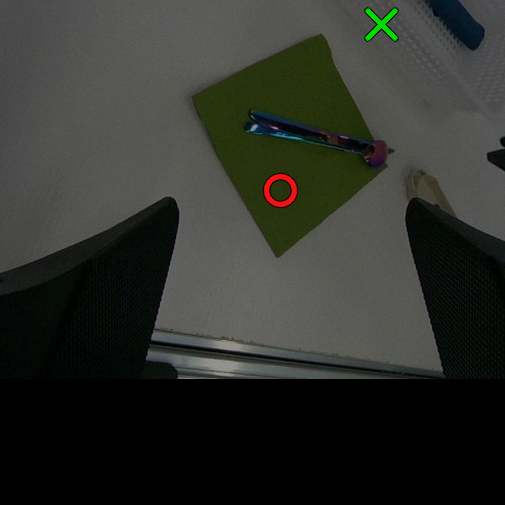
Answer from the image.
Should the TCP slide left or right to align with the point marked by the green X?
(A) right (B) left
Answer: (A)
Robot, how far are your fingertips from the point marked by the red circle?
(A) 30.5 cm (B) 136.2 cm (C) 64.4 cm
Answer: (A)
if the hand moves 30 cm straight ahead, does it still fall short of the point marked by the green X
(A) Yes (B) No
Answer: (A)
